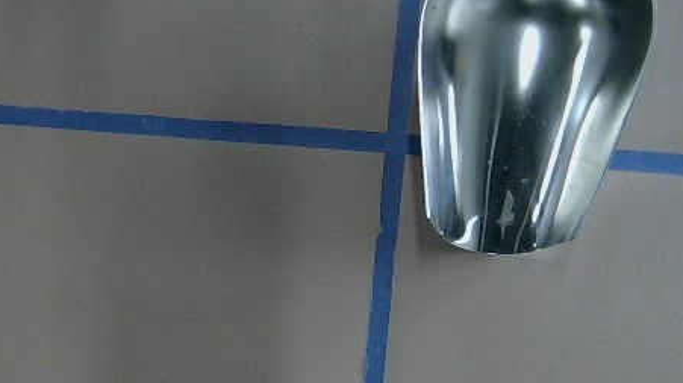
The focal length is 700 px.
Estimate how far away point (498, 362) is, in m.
0.34
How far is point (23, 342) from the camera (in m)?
0.36
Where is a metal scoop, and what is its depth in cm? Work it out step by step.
Location: (535, 28)
Edge pixels: (420, 71), (639, 71)
Size in pixels = 639 − 420 = 219 px
Physical size ≈ 9.2 cm
Depth = focal length × physical size / size in pixels = 700 × 9.2 / 219 = 29.4 cm
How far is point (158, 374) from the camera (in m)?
0.35
